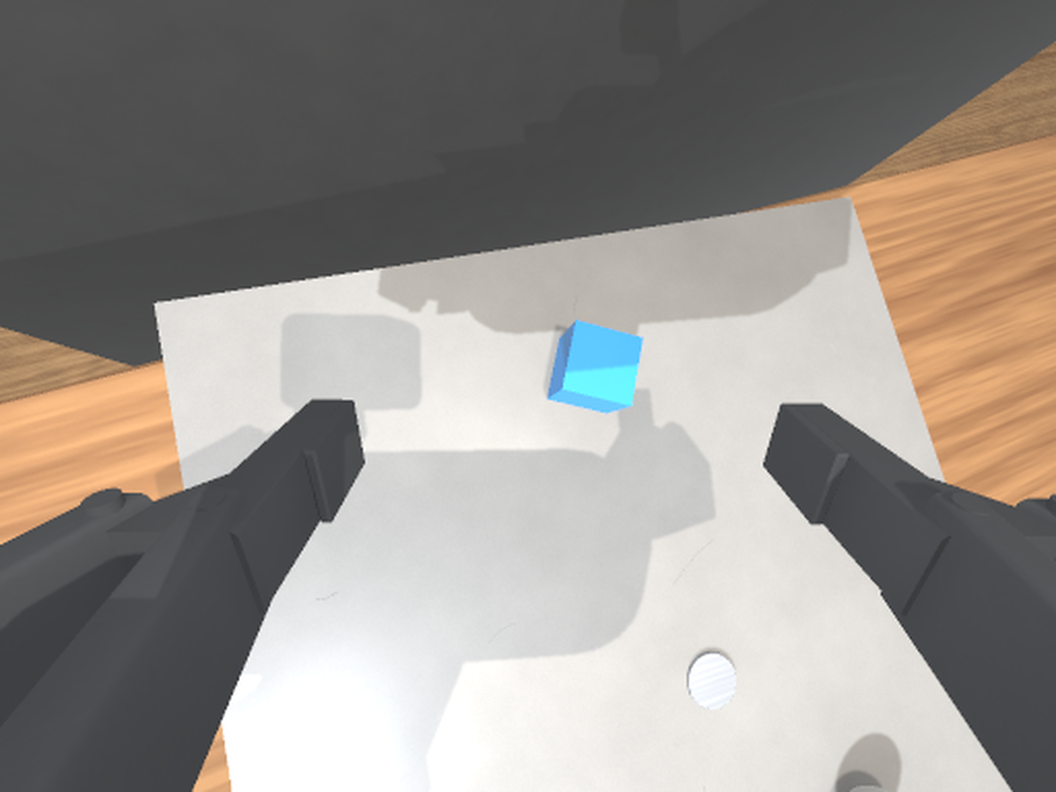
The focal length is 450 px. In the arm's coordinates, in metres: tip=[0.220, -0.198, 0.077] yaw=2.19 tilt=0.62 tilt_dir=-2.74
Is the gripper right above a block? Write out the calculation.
Block: pixel (595, 368)
Spot straight below the gripper: (517, 444)
Gap right in the image ~ 0.025 m
Gap up in the image ~ 0.028 m
Image right, in the arm's axes = (cos(yaw), sin(yaw)) = (cos(2.19), sin(2.19)) = (-0.580, 0.814)
Image up, in the arm's axes = (-sin(yaw), cos(yaw)) = (-0.814, -0.580)
Move = gap right * image right + gap up * image up = 0.025 * (-0.580, 0.814) + 0.028 * (-0.814, -0.580) = (-0.037, 0.004) m
Target = tip + move = (0.220, -0.198) + (-0.037, 0.004) = (0.183, -0.194) m
Length of the move = sqrt((-0.037)**2 + 0.004**2) = 0.037 m
Lined up (within 0.02 m)? 0.037 >= 0.02, so no
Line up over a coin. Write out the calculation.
Coin: pixel (712, 679)
Spot straight below the gripper: (517, 444)
Gap right in the image ~ 0.081 m
Gap up in the image ~ -0.092 m
Image right, in the arm's axes = (cos(yaw), sin(yaw)) = (cos(2.19), sin(2.19)) = (-0.580, 0.814)
Image up, in the arm's axes = (-sin(yaw), cos(yaw)) = (-0.814, -0.580)
Move = gap right * image right + gap up * image up = 0.081 * (-0.580, 0.814) + (-0.092) * (-0.814, -0.580) = (0.028, 0.119) m
Target = tip + move = (0.220, -0.198) + (0.028, 0.119) = (0.248, -0.079) m
Length of the move = sqrt(0.028**2 + 0.119**2) = 0.122 m
Lined up already (within 0.02 m)? 0.122 >= 0.02, so no
